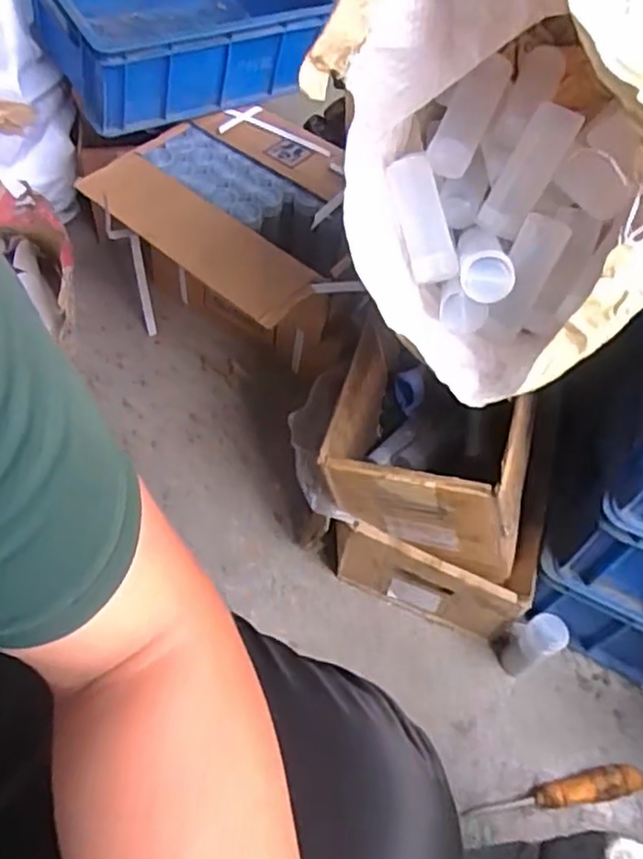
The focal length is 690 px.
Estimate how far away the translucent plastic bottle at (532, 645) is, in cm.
77.7
